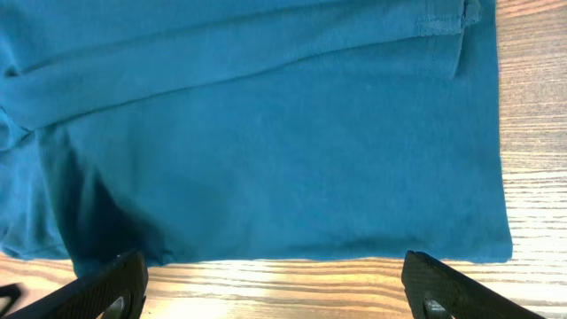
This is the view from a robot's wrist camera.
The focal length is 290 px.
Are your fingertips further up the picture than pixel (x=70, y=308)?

Yes.

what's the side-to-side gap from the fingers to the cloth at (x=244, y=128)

3.7 cm left.

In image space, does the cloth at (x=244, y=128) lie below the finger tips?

No.

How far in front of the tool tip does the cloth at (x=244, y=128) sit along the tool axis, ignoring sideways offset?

Estimated 19.7 cm.

